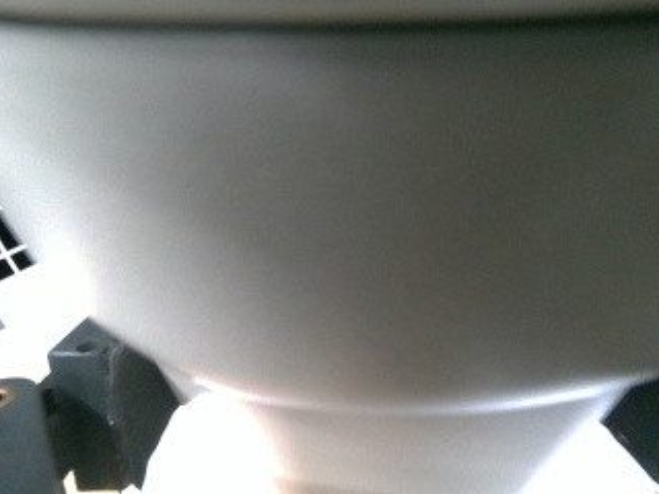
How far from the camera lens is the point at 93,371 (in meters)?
0.068

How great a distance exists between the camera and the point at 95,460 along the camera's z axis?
0.240 feet

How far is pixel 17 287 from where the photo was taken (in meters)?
0.245

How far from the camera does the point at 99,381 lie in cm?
6.9

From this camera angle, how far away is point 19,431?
2.33 inches
